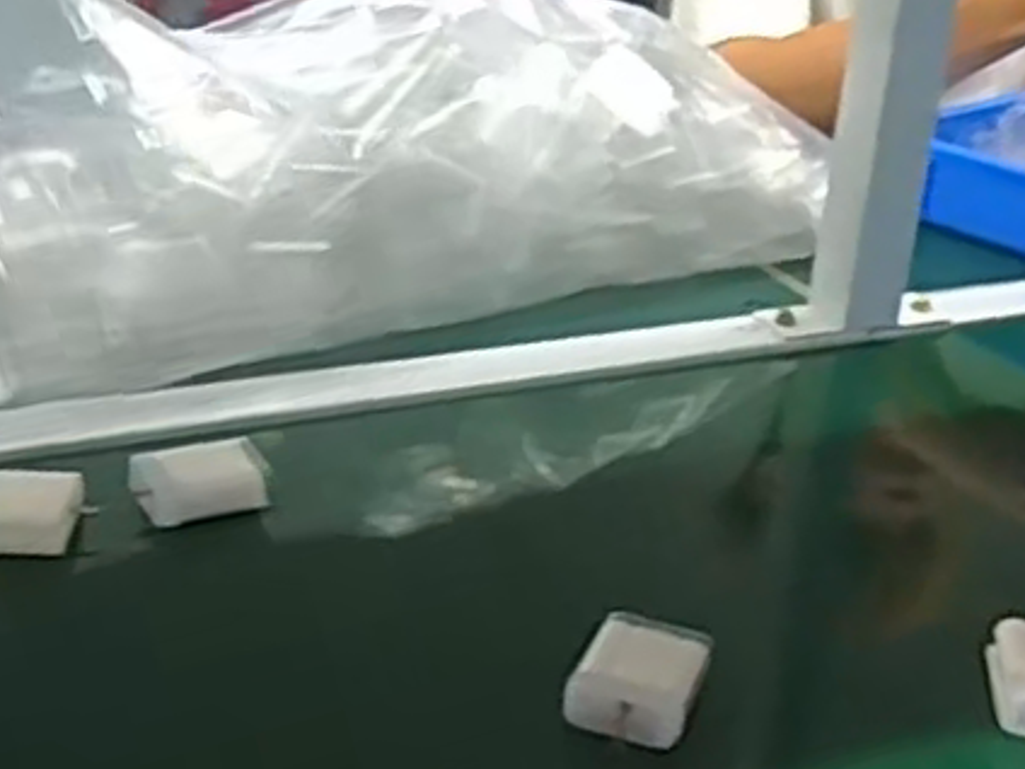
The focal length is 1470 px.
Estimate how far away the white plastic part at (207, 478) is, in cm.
63.6
